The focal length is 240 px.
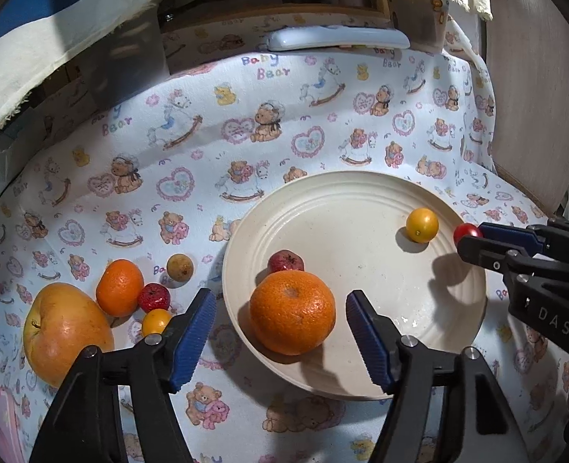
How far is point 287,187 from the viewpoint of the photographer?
0.695 ft

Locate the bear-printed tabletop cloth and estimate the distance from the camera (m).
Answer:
(203, 135), 0.174 m

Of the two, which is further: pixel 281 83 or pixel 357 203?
pixel 357 203

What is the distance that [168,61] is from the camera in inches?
7.60

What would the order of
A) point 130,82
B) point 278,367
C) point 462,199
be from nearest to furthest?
point 278,367
point 130,82
point 462,199

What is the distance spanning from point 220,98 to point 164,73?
6.6 centimetres

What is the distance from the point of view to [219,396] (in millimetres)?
120

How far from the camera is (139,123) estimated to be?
143mm

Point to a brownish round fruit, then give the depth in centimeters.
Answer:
[179,267], 17.5 centimeters

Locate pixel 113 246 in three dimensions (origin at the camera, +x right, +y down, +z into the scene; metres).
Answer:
(-0.176, 0.016, 0.198)

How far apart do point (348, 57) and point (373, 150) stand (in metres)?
0.113

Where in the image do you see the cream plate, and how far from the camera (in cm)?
(357,201), 21.2 cm

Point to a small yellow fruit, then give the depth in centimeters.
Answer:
(422, 225), 16.1 centimeters

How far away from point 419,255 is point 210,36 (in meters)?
0.322

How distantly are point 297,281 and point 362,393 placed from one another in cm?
7.0

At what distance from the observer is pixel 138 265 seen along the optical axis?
0.663 feet

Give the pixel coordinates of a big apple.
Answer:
[66, 332]

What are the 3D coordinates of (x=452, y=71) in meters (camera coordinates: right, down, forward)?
(0.230, -0.215, 0.203)

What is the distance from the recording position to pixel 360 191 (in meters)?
0.215

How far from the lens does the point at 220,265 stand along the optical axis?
19.4 centimetres

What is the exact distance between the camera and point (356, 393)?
0.304ft

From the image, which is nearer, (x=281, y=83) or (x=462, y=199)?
(x=281, y=83)

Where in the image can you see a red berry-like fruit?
(154,296)
